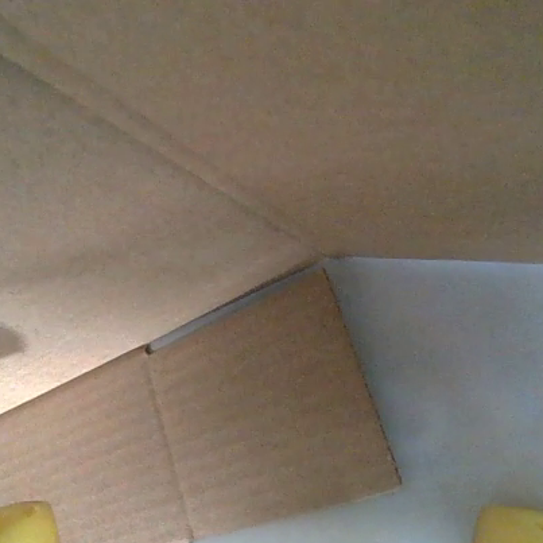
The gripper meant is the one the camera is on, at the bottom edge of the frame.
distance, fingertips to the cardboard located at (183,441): 3.7 cm
